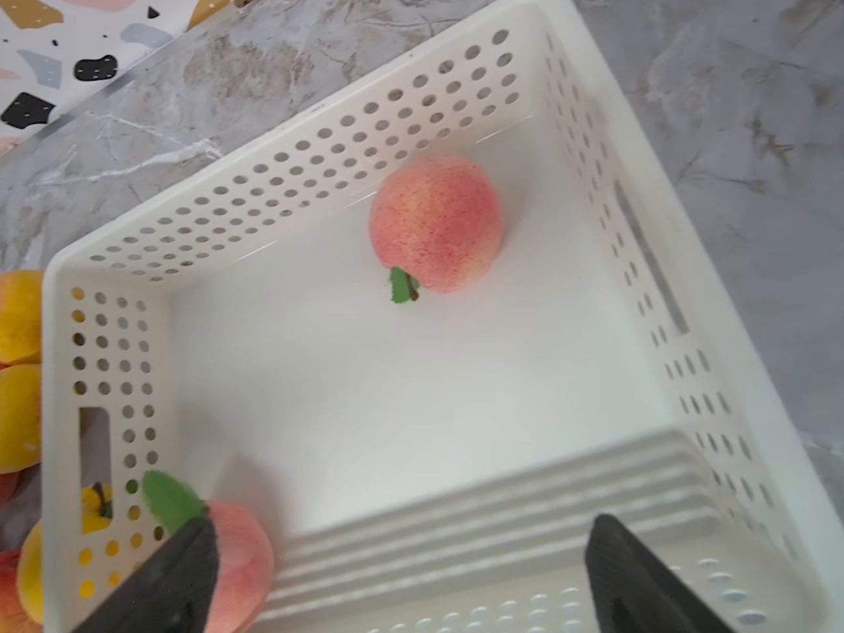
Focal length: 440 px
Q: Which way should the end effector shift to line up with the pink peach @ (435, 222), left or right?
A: The pink peach @ (435, 222)? right.
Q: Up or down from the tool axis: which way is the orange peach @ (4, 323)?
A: Shift down.
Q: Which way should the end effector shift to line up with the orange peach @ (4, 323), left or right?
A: The orange peach @ (4, 323)? left.
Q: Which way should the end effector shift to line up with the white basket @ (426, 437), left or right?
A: The white basket @ (426, 437)? right.
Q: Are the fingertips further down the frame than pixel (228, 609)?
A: No.
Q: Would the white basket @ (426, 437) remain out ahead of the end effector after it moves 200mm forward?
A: no
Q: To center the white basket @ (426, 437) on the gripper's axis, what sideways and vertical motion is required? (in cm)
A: It's 1.3cm right and 10.0cm down.
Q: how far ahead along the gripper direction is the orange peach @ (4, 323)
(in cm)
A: Estimated 21.6cm.
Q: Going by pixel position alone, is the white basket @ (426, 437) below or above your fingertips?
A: In the picture, the white basket @ (426, 437) is above the fingertips.
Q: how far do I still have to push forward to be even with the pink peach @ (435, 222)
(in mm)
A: About 141mm, forward only.
